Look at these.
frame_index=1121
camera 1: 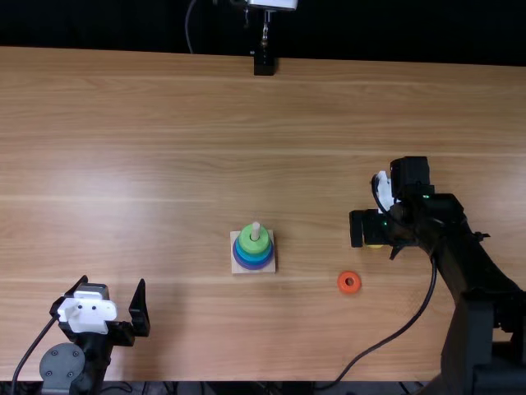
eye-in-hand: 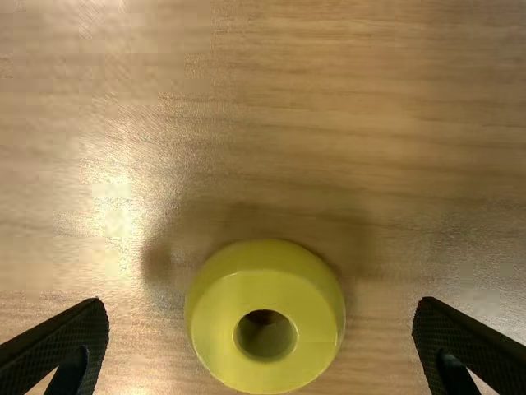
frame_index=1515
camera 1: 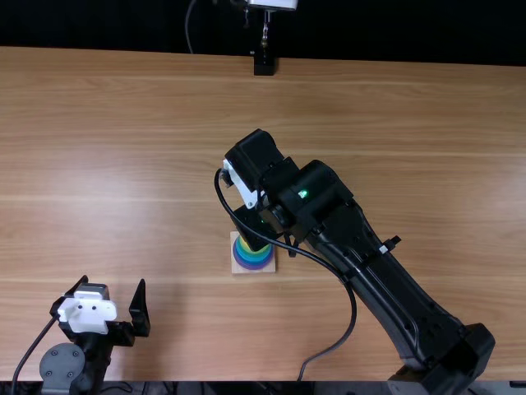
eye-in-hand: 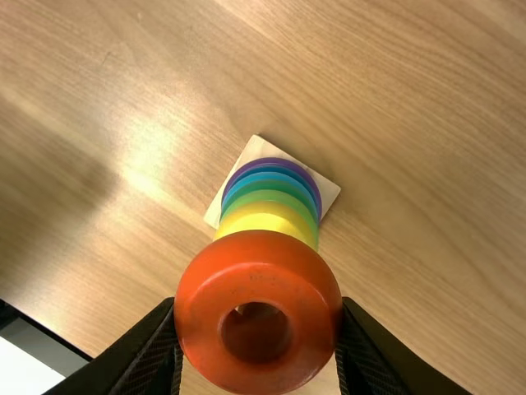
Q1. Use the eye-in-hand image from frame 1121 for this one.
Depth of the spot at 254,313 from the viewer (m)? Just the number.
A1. 0.107

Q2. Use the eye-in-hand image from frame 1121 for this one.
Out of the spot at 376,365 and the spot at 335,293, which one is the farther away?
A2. spot at 376,365

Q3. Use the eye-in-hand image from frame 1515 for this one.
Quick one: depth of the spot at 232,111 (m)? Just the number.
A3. 0.268

